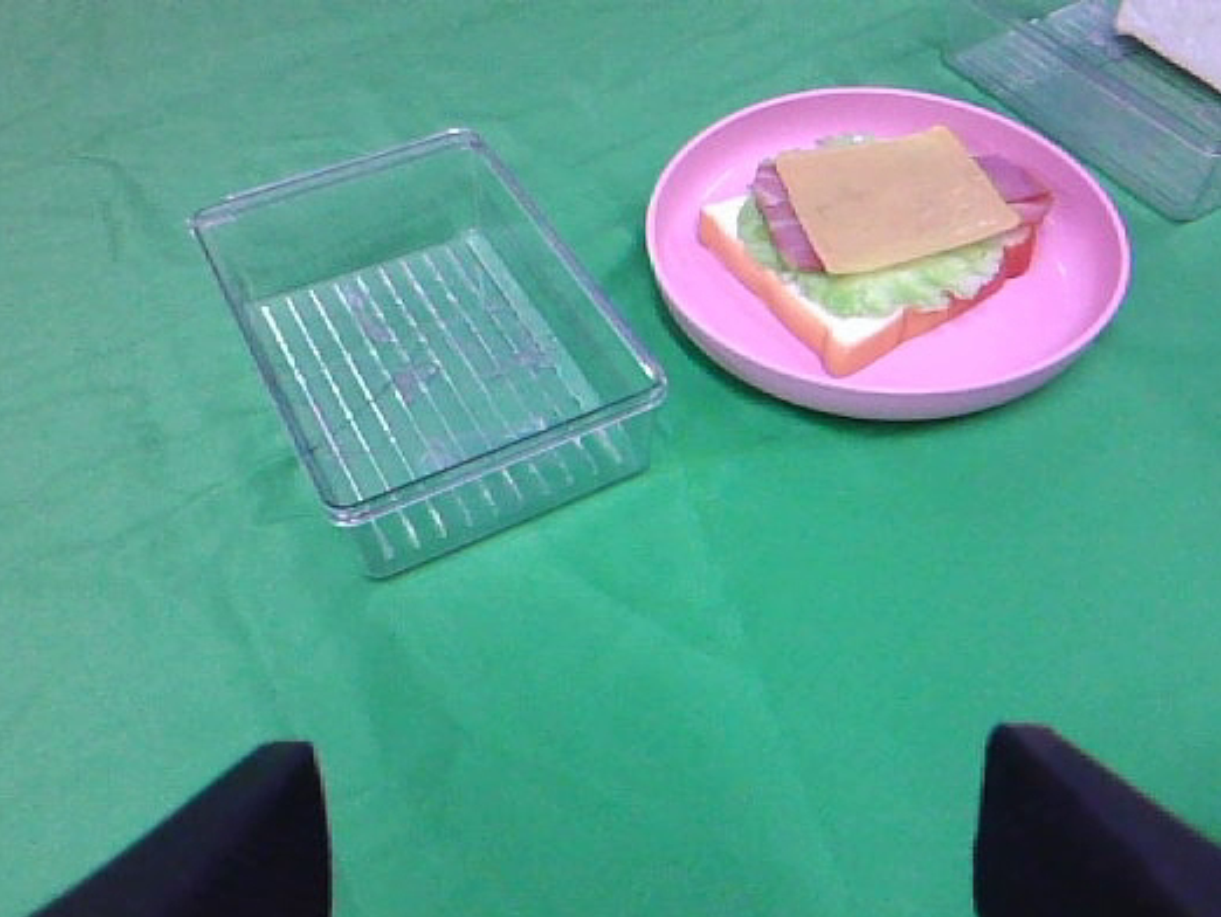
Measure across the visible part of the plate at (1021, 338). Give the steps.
Physical size ≈ 20.7 cm
Opposite edges: (649, 253), (1128, 253)
Size in the image = 1128 − 649 = 479 px
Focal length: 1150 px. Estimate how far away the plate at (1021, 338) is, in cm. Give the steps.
Depth = focal length × physical size ÷ size in the image = 1150 × 20.7 ÷ 479 = 49.7 cm
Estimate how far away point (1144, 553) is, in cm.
43.9
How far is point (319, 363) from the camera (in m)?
0.50
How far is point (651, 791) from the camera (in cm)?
38.0
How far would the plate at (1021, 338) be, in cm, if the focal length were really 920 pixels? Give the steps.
Depth = focal length × physical size ÷ size in the image = 920 × 20.7 ÷ 479 = 39.8 cm
